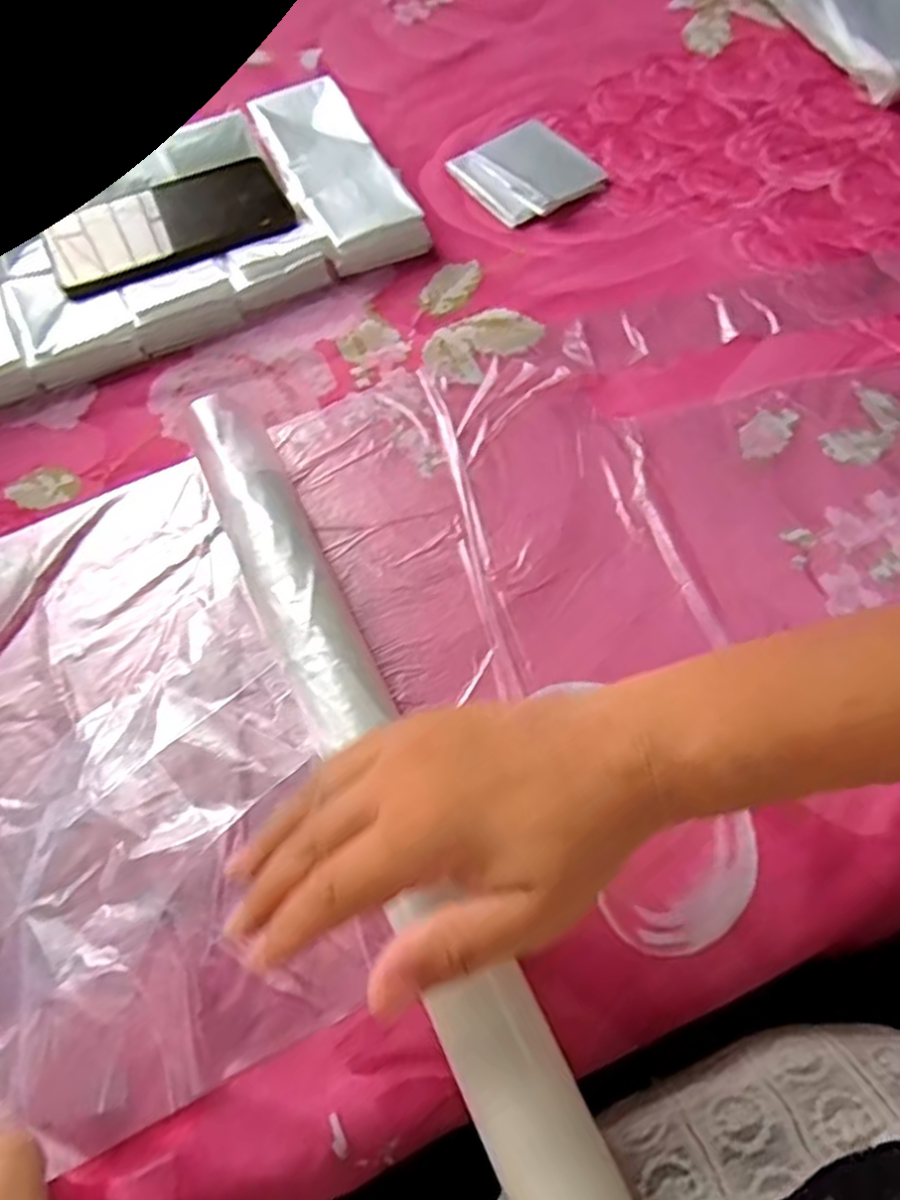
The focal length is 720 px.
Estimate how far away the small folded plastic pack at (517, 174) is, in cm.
50.9
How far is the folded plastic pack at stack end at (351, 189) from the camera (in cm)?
50.2
